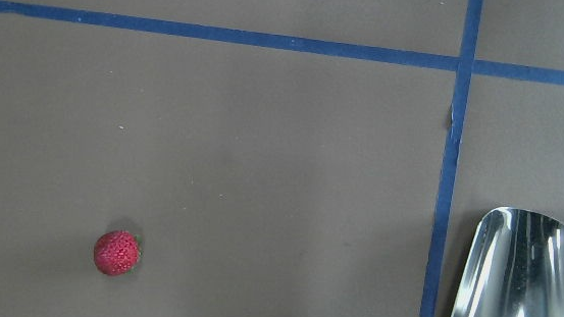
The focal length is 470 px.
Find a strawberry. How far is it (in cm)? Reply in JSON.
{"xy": [117, 252], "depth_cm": 32.7}
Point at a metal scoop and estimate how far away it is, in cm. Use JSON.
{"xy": [519, 308], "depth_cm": 31.1}
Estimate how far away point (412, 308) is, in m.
0.330
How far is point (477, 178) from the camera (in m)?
0.328
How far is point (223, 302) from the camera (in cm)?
34.3
